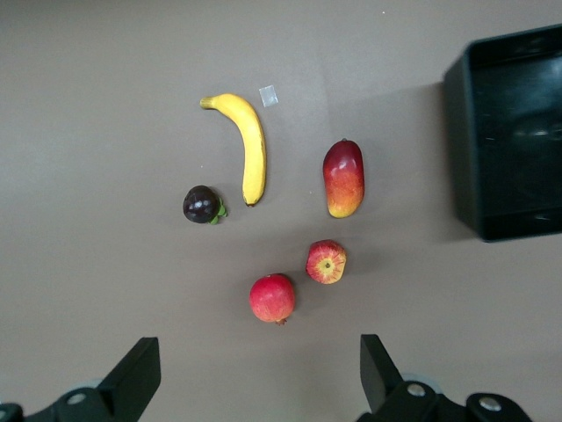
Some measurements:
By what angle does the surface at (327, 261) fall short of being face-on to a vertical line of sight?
15°.
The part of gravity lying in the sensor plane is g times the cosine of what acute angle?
79°.
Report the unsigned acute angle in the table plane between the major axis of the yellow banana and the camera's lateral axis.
64°.
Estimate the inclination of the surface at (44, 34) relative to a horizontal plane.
0°.
